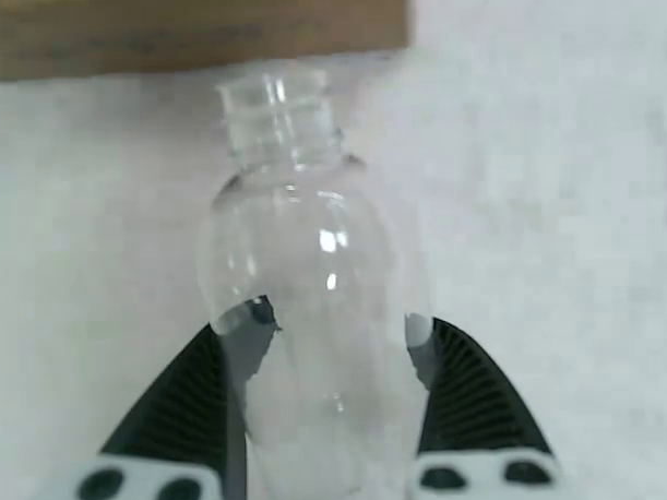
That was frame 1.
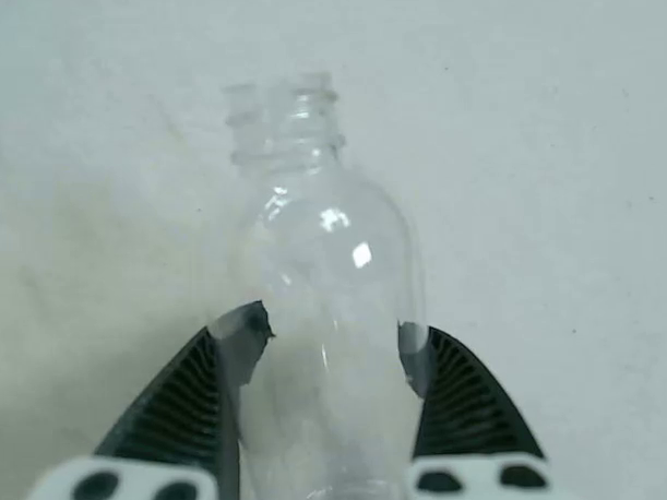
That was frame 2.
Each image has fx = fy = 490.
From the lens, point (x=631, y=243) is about 19.7 cm away.
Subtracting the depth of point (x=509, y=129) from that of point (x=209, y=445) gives -9.6 cm.
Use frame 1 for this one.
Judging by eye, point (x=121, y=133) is 17.6 cm from the camera.
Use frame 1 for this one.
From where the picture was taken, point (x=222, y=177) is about 16.9 cm away.
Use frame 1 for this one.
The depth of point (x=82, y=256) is 18.1 cm.
